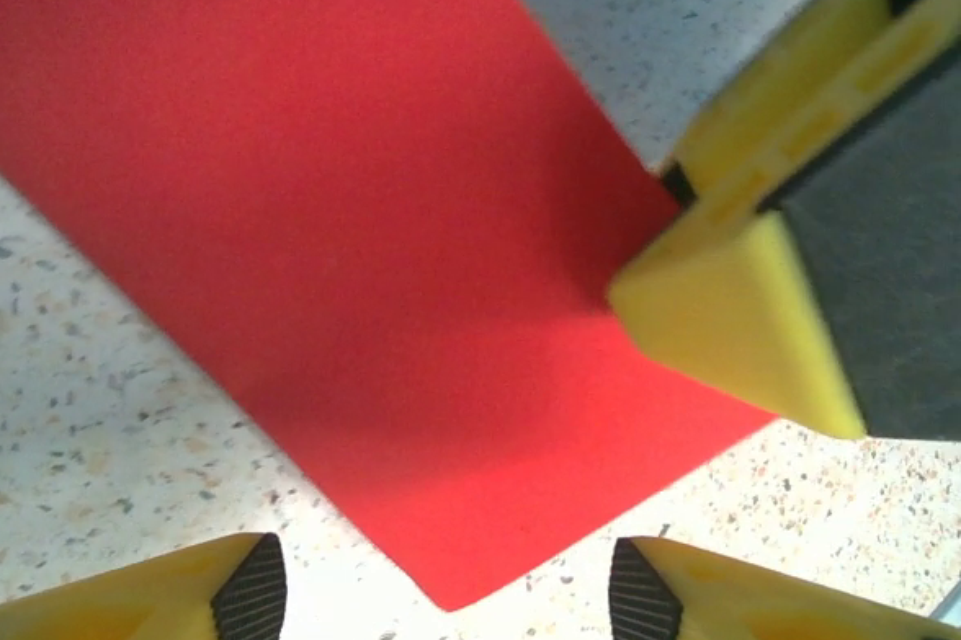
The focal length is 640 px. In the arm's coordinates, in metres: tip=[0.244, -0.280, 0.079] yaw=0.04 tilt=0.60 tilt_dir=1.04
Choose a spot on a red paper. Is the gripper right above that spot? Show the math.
Red paper: pixel (324, 221)
Spot straight below the gripper: (363, 488)
Offset right in the picture ≈ -0.012 m
Offset up in the picture ≈ 0.058 m
Picture right, in the arm's axes = (cos(yaw), sin(yaw)) = (cos(0.04), sin(0.04)) = (0.999, 0.040)
Picture up, in the arm's axes = (-sin(yaw), cos(yaw)) = (-0.040, 0.999)
Move = offset right × picture right + offset up × picture up = -0.012 × (0.999, 0.040) + 0.058 × (-0.040, 0.999) = (-0.014, 0.057) m
New position = tip + move = (0.244, -0.280) + (-0.014, 0.057) = (0.230, -0.223) m
Length of the move = √((-0.014)² + 0.057²) = 0.059 m
Lined up (within 0.02 m)? 0.059 ≥ 0.02, so no
